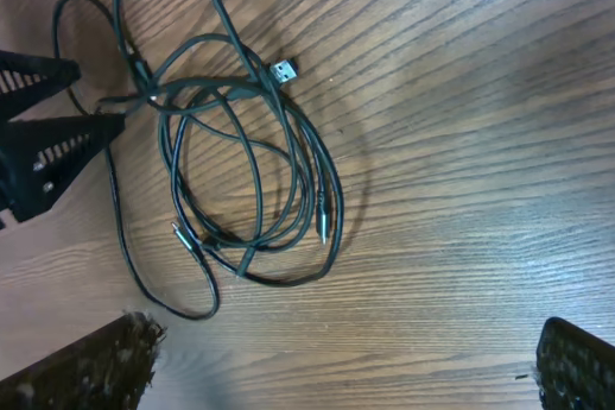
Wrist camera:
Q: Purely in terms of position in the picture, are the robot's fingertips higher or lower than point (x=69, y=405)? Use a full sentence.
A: In the picture, the robot's fingertips appear higher than point (x=69, y=405).
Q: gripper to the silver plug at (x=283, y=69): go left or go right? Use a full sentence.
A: With respect to the fingers, the silver plug at (x=283, y=69) is located on the left.
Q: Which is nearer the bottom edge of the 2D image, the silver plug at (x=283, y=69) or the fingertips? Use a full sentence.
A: The fingertips are closer to the bottom edge than the silver plug at (x=283, y=69).
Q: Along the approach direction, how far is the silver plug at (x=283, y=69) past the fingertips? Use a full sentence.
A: To be level with the silver plug at (x=283, y=69), the gripper must still advance 6.6 inches.
